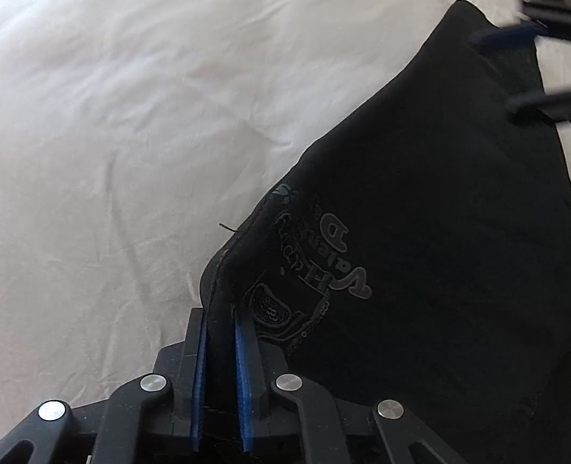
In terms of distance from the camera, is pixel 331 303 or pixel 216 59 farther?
pixel 216 59

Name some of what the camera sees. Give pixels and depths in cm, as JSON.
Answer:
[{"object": "white bed sheet", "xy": [123, 104], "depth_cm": 25.3}]

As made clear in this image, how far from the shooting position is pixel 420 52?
0.311 metres

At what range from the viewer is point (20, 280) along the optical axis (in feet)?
0.592

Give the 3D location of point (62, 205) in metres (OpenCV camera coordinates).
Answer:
(-0.165, -0.021, 0.208)

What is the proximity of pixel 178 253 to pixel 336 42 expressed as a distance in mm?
279

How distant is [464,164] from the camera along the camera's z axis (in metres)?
0.259

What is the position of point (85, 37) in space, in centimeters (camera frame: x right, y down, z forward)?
(-22.0, -23.3, 28.7)

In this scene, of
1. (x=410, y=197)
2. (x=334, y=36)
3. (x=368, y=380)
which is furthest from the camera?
(x=334, y=36)

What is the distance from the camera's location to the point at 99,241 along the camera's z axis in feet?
0.657

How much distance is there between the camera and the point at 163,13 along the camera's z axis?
0.313 m

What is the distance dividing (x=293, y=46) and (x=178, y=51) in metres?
0.118

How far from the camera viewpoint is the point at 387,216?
0.752ft

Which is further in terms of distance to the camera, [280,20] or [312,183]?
[280,20]

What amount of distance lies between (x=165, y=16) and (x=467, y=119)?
0.347 meters

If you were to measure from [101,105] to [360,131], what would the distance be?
0.224m

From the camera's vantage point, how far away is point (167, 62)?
0.280 meters

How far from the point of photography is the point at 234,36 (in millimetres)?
305
